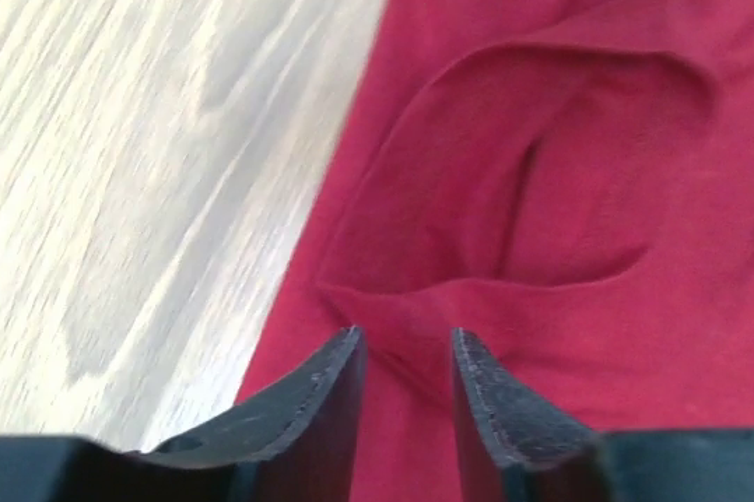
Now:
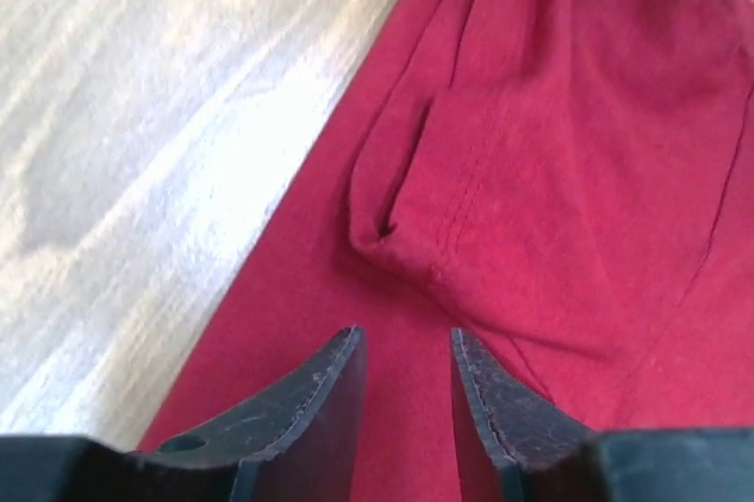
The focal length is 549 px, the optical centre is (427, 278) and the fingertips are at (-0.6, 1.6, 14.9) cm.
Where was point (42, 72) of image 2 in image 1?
[63, 237]
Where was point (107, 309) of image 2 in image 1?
[135, 419]
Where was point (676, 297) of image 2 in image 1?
[713, 332]
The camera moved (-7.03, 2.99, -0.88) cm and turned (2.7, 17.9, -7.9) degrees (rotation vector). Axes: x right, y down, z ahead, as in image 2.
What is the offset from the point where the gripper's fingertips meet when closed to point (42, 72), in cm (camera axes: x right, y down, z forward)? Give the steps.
Match in image 1: (63, 237)
Lens distortion: small
Corrected for the turn = (63, 237) rotated by (-2.7, -17.9, 7.9) degrees = (-246, 174)
Shift in x = -246 - 42 = -288 px
Pixels from centre = -246 - 427 = -673 px
Depth = (focal length · move right - pixels from centre · move ahead) / shift = (549 · (-7.03) - (-673) · (-0.88)) / (-288) = (-3859.47 - 592.24) / (-288) = -4451.71 / (-288) = 15.5 cm
Right of the camera ≈ -11.0 cm
Down from the camera ≈ -5.9 cm
Offset = (right, down, depth) - fingertips = (-11.0, -5.9, 15.5) - (-0.6, 1.6, 14.9) = (-10.4, -7.5, 0.6) cm
Would closing now pinch that exact spot? no
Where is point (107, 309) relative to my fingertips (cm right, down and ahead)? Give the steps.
Match in image 1: (135, 419)
Lens distortion: small
Corrected for the turn = (135, 419) rotated by (-2.7, -17.9, 7.9) degrees = (-173, 423)
Shift in x = -173 - 107 = -280 px
Pixels from centre = -173 - 427 = -600 px
Depth = (focal length · move right - pixels from centre · move ahead) / shift = (549 · (-7.03) - (-600) · (-0.88)) / (-280) = (-3859.47 - 528) / (-280) = -4387.47 / (-280) = 15.7 cm
Right of the camera = (x - centre x) · depth / focal length = (107 - 427) · 15.7 / 549 = -9.2 cm
Down from the camera = (y - centre y) · depth / focal length = (309 - 278) · 15.7 / 549 = 0.9 cm
Offset = (right, down, depth) - fingertips = (-9.2, 0.9, 15.7) - (-0.6, 1.6, 14.9) = (-8.6, -0.7, 0.8) cm
Would closing now pinch that exact spot? no
